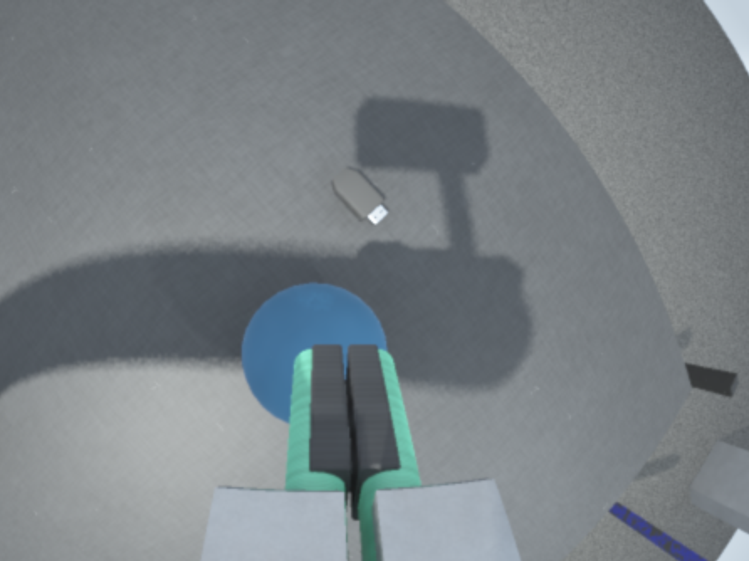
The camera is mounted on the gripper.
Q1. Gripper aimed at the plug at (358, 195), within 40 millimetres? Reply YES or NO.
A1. YES.

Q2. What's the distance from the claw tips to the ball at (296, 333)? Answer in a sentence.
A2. The ball at (296, 333) is located 40 millimetres from the end effector's fingertips.

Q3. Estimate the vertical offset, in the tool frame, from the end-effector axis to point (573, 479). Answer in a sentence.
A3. In the wrist camera image, the vertical offset of point (573, 479) from the gripper's pointing line is 163 millimetres down.

